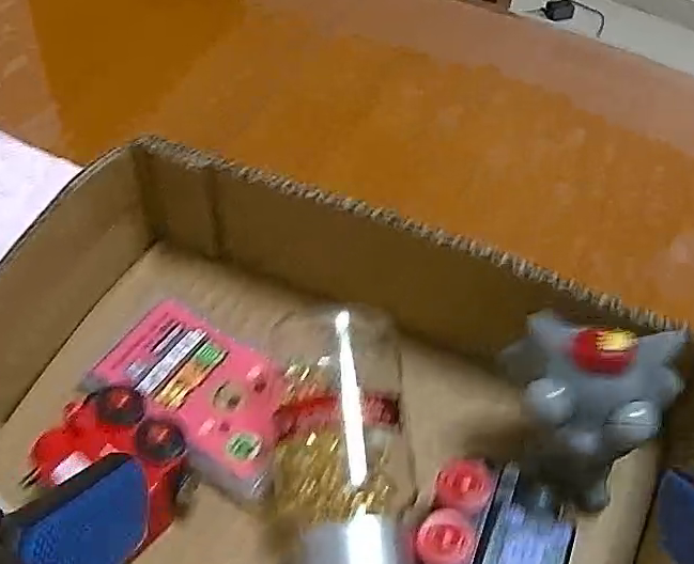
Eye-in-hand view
(1) Guess how far the figurine seen at column 589, row 404 is from the lens. Tell me briefly.
Solution: Approximately 242 mm.
(2) How far off is the box seen at column 178, row 201 from the bead jar seen at column 343, row 458? Tell me briefly.
Solution: Roughly 143 mm.
(3) what is distance of the toy car seen at column 496, row 531 to the camera
Tell me briefly.
Solution: Depth: 244 mm.
(4) Of the box seen at column 178, row 201 and the bead jar seen at column 343, row 458, which is a longer way from the camera? Tell me briefly.
Solution: The farther one is the box.
(5) For the spot at pixel column 163, row 244 and the spot at pixel column 155, row 553, which is farther from the camera? Tell me briefly.
Solution: My answer is the spot at pixel column 163, row 244.
